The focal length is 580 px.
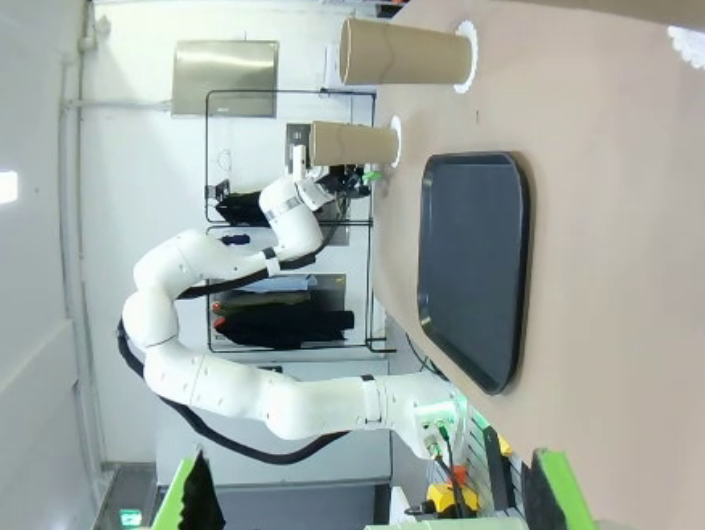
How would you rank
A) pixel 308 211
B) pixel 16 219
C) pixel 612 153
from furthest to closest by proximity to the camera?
pixel 16 219 → pixel 308 211 → pixel 612 153

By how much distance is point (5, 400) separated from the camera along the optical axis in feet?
9.001

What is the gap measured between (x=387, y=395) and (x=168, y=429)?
12.425 feet

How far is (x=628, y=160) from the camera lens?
1.287 feet

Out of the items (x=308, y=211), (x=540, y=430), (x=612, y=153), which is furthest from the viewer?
(x=308, y=211)

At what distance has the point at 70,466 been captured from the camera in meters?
3.782

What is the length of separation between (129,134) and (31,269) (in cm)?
134.9

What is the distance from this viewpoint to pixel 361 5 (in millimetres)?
3966

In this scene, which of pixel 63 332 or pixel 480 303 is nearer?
pixel 480 303

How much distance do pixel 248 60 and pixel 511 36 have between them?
3963mm

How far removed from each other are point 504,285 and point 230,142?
390.6 centimetres

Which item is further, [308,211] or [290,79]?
[290,79]

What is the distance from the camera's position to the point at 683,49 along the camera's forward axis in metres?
0.322

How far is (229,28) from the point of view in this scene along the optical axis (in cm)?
413.8

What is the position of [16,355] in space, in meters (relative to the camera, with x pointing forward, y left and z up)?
(2.996, 1.979, -0.500)

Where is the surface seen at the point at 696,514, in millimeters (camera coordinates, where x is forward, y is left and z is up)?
(303, -222, -157)

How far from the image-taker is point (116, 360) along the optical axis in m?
4.296

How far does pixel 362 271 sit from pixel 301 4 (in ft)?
7.078

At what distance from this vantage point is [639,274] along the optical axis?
0.382 m

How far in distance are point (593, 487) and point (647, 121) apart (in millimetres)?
293

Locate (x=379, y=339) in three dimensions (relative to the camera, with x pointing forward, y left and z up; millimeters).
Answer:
(4454, -205, -571)

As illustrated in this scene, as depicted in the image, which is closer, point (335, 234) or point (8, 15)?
point (8, 15)

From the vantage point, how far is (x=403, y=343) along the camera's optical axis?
4.145 metres
